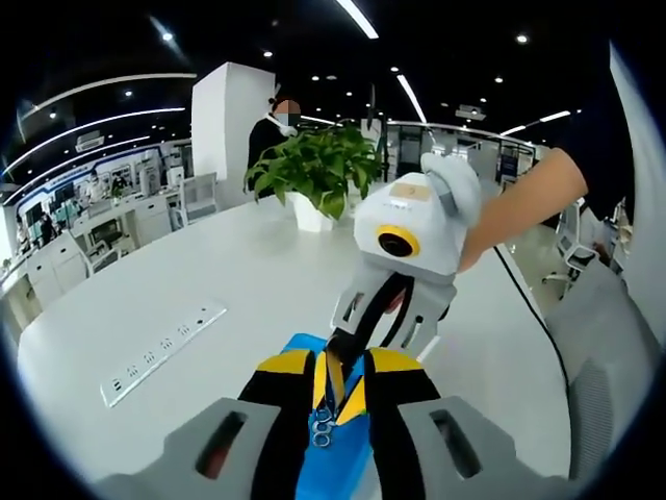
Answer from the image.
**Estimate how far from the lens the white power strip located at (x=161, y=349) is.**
0.23 m.

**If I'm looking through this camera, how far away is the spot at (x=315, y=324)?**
0.32 m.

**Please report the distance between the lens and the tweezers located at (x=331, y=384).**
0.13 m.

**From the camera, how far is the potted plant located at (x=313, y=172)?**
0.54 m.

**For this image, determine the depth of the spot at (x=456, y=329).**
0.29 m.

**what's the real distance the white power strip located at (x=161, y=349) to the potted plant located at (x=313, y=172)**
0.51 m.

